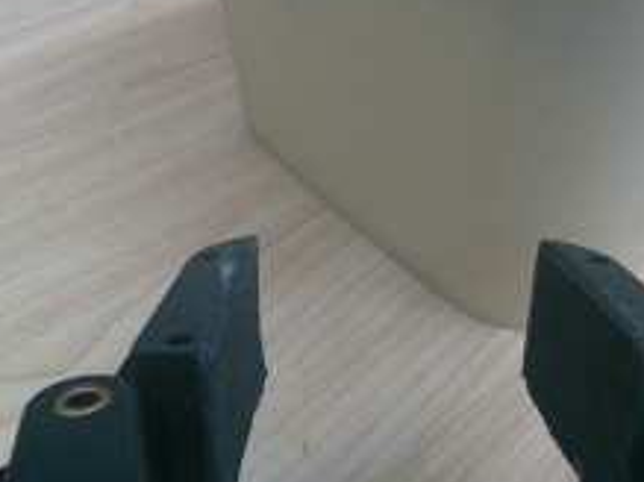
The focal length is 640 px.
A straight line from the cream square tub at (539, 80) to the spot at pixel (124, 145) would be 16 cm long.
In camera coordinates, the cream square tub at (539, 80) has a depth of 11 cm.
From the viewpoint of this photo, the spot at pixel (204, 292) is 9 cm away.
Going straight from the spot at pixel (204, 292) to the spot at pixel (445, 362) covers 9 cm.
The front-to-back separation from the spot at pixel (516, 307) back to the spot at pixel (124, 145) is 7 cm.
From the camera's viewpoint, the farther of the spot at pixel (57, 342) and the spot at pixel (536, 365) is the spot at pixel (57, 342).
